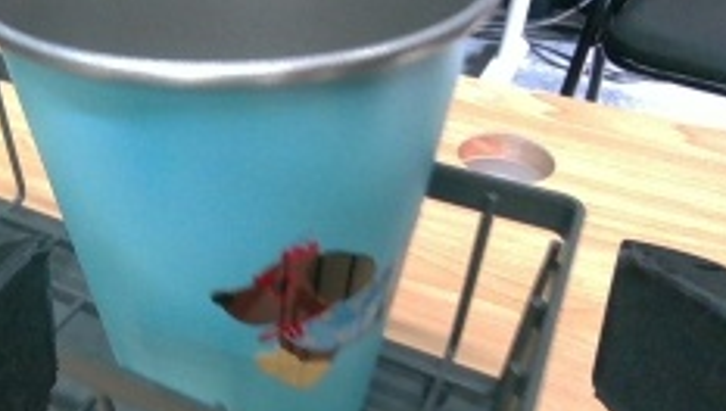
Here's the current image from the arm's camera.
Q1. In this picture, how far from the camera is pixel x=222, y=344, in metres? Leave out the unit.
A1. 0.116

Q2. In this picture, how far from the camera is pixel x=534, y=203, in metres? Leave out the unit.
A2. 0.175

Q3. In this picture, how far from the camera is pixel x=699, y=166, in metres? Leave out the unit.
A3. 0.384

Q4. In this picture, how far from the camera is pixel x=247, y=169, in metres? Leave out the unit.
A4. 0.092

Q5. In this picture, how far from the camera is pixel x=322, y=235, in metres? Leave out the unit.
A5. 0.104

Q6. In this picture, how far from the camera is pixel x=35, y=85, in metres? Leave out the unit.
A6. 0.092

